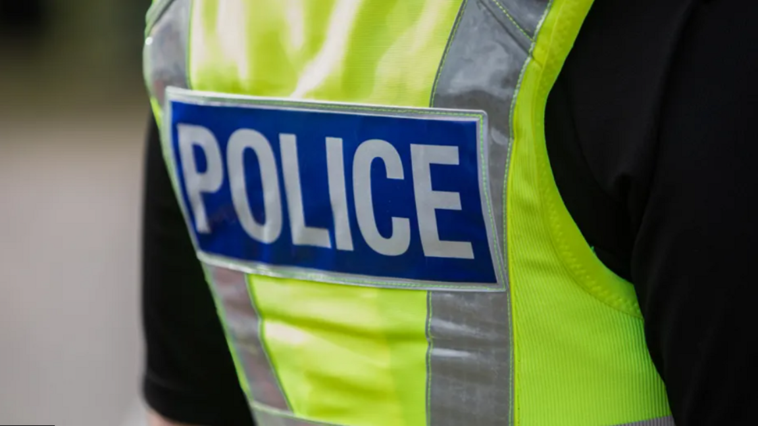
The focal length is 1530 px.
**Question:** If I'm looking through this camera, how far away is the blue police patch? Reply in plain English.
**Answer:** From the viewpoint of this photo, the blue police patch is 97.9 centimeters away.

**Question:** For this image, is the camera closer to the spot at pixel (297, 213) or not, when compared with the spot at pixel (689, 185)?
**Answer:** no

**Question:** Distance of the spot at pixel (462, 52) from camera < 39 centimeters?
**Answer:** no

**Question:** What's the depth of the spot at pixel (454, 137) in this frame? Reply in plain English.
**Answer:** The spot at pixel (454, 137) has a depth from the camera of 93.1 centimeters.

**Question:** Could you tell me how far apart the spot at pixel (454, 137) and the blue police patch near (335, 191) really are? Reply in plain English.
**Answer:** The distance separating the spot at pixel (454, 137) and the blue police patch near (335, 191) is roughly 9.4 centimeters.

